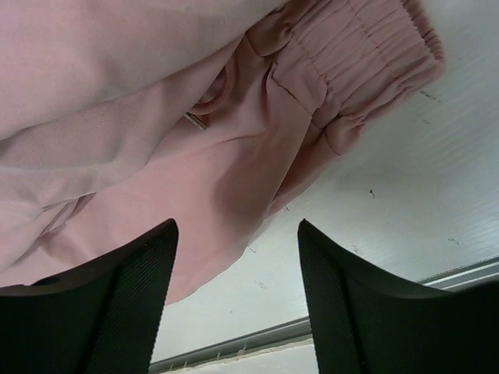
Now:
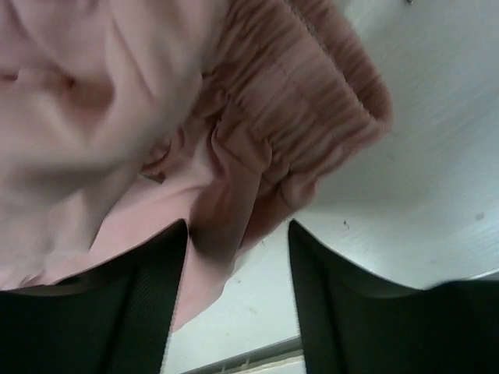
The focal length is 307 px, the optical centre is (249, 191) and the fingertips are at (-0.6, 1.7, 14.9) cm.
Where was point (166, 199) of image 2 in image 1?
[201, 152]
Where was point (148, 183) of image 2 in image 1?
[192, 127]
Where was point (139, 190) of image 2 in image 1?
[182, 136]
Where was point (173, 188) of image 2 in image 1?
[212, 138]
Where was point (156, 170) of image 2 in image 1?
[206, 110]
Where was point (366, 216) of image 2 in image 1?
[394, 186]
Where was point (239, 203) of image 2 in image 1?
[286, 141]
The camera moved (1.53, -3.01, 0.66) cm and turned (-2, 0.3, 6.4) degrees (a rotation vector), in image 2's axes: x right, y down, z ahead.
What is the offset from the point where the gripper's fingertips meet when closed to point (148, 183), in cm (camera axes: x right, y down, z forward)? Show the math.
Match in image 1: (192, 127)
Lens distortion: small
With the camera's turn undone = (192, 127) rotated by (2, -0.3, -6.4) degrees = (182, 123)
Disparity in y = 123 - 183 = -60 px
Pixels from centre = 123 - 191 = -68 px
Depth = (focal length · move down - pixels from centre · move ahead) / disparity = (307 · (-3.01) - (-68) · 0.66) / (-60) = (-924.07 - (-44.88)) / (-60) = -879.19 / (-60) = 14.7 cm
Right of the camera = (x - centre x) · depth / focal length = (148 - 249) · 14.7 / 307 = -4.8 cm
Down from the camera = (y - centre y) · depth / focal length = (183 - 191) · 14.7 / 307 = -0.4 cm
From the fingertips = (right, down, depth) - fingertips = (-4.8, -0.4, 14.7) - (-0.6, 1.7, 14.9) = (-4.2, -2.1, -0.2) cm
Would closing now pinch that exact spot? maybe
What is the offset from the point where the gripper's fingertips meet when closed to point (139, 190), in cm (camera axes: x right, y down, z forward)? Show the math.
Match in image 1: (182, 136)
Lens distortion: small
With the camera's turn undone = (182, 136) rotated by (2, -0.3, -6.4) degrees = (174, 133)
Disparity in y = 133 - 190 = -57 px
Pixels from centre = 133 - 191 = -58 px
Depth = (focal length · move down - pixels from centre · move ahead) / disparity = (307 · (-3.01) - (-58) · 0.66) / (-57) = (-924.07 - (-38.28)) / (-57) = -885.79 / (-57) = 15.5 cm
Right of the camera = (x - centre x) · depth / focal length = (139 - 249) · 15.5 / 307 = -5.6 cm
Down from the camera = (y - centre y) · depth / focal length = (190 - 191) · 15.5 / 307 = -0.1 cm
From the fingertips = (right, down, depth) - fingertips = (-5.6, -0.1, 15.5) - (-0.6, 1.7, 14.9) = (-5.0, -1.8, 0.6) cm
Would closing now pinch that exact spot? no
